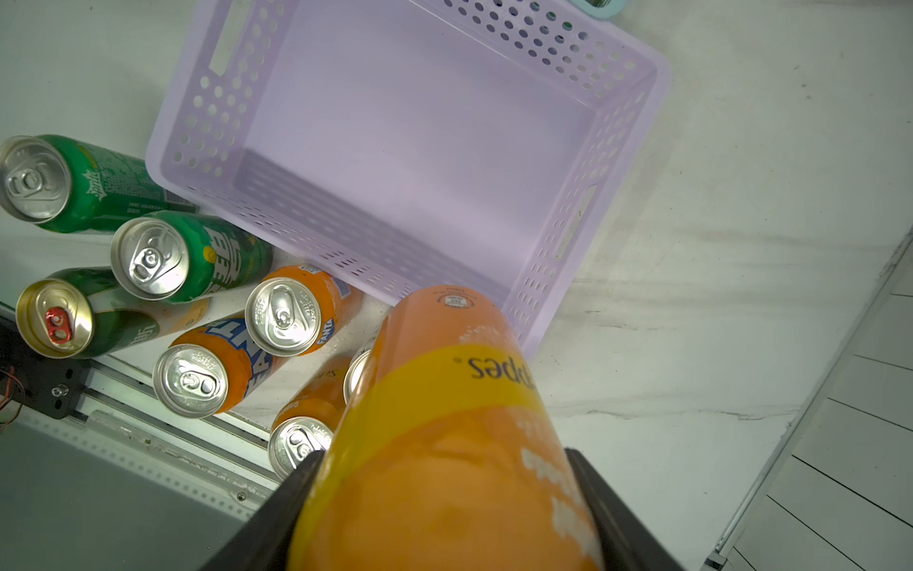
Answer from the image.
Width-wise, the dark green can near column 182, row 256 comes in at 0.06 meters.
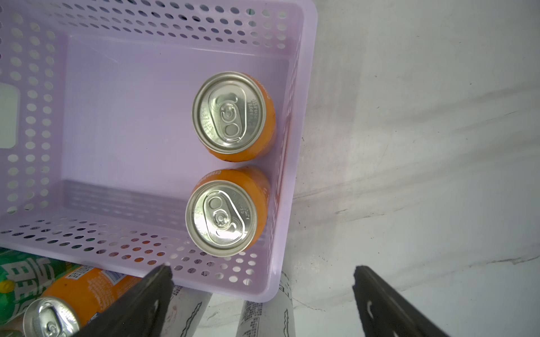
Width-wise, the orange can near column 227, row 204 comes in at 0.06 meters.
